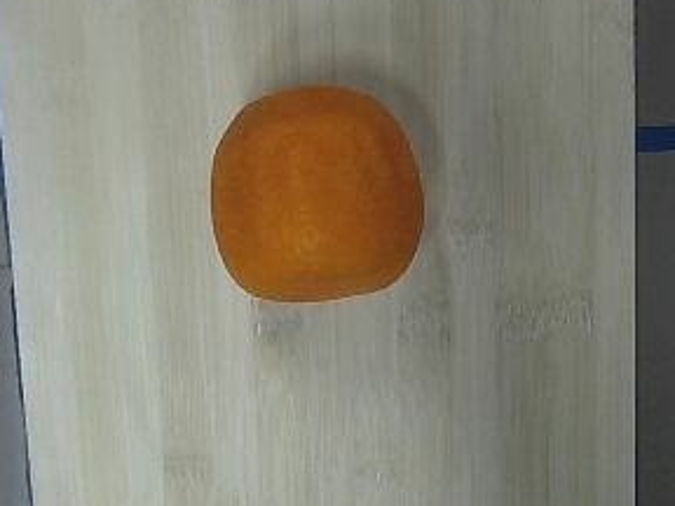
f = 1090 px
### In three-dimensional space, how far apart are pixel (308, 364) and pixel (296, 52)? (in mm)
119 millimeters

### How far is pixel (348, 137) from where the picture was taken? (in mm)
349 millimeters

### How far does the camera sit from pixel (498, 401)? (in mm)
423 millimeters

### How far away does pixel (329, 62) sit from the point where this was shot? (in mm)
407 millimeters

